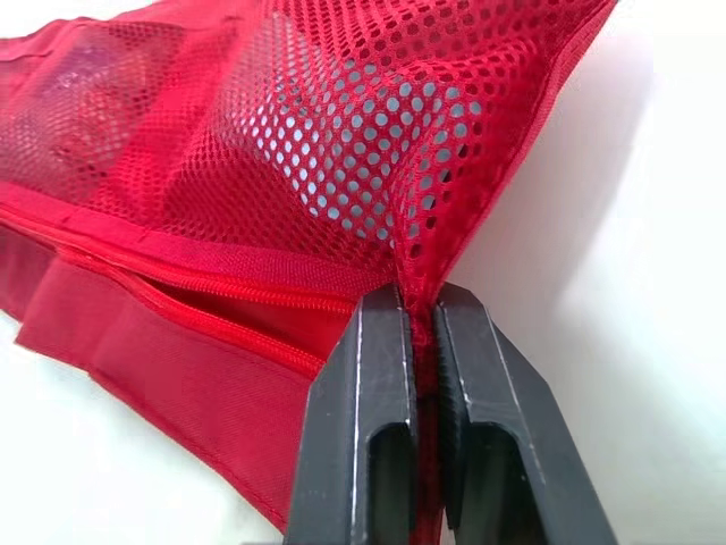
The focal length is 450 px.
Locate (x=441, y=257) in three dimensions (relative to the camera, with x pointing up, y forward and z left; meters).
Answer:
(0.002, 0.082, -0.015)

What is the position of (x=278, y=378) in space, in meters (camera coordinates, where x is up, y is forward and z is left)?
(-0.025, 0.103, 0.020)

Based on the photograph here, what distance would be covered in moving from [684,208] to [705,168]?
0.010 metres

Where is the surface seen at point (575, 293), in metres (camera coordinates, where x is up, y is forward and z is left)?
(-0.005, 0.094, -0.045)

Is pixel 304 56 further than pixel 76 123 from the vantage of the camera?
No

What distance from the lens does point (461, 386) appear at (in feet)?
0.202

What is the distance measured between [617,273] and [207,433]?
101 mm

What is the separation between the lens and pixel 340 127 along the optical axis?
4.19 inches

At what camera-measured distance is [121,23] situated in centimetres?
19.4

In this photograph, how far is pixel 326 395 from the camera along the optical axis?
0.062 m

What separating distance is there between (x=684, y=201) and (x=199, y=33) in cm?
17.4

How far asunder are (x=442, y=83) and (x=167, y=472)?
0.119 m

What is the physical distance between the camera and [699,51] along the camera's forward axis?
104 millimetres

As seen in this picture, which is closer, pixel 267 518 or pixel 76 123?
pixel 267 518

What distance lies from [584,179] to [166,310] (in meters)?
0.113

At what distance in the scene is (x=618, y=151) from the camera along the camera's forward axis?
10.2 cm

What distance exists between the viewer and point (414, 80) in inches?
3.75

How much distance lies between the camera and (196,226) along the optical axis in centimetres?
13.4

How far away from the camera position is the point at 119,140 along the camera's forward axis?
16.6 centimetres

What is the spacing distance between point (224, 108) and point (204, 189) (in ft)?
0.086

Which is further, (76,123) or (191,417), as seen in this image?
(76,123)
